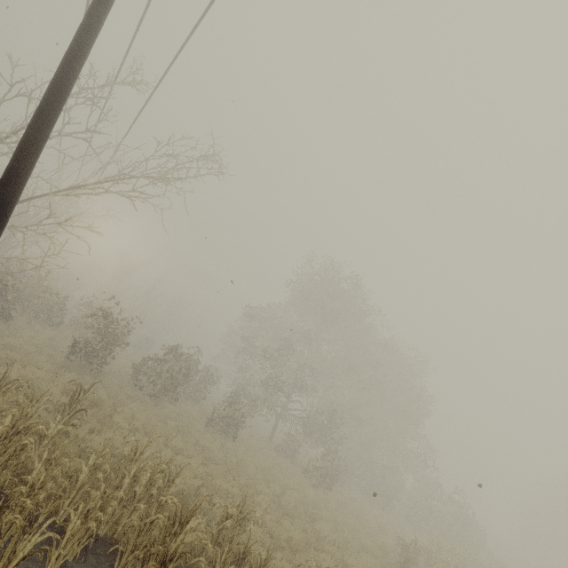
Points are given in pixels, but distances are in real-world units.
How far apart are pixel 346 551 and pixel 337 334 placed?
19.4 metres

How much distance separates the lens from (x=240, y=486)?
38.8 feet

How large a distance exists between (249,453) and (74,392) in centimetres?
1173

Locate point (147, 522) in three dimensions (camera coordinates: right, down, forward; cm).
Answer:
(-266, 466, 555)

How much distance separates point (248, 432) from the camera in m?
24.8

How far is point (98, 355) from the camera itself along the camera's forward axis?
15.8 m

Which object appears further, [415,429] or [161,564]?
[415,429]

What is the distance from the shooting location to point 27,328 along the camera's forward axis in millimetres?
17531

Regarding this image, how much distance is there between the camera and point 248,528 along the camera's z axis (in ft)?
22.2

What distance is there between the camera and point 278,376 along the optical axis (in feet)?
80.0

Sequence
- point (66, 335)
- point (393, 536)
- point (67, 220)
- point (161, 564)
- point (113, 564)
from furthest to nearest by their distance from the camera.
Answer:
point (66, 335)
point (393, 536)
point (67, 220)
point (113, 564)
point (161, 564)

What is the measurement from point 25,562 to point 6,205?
19.5 ft

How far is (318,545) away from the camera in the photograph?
35.8 feet

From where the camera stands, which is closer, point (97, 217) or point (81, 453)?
point (81, 453)

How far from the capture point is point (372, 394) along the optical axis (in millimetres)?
25094

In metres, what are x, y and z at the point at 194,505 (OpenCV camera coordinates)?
(-1.70, 4.21, 5.40)

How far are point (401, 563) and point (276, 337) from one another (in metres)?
19.7

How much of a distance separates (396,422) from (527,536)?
1369 inches

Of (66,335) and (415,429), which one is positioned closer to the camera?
(66,335)

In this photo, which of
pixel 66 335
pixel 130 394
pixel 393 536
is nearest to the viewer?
pixel 130 394

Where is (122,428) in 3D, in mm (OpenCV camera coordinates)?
(-6465, 5757, 11336)
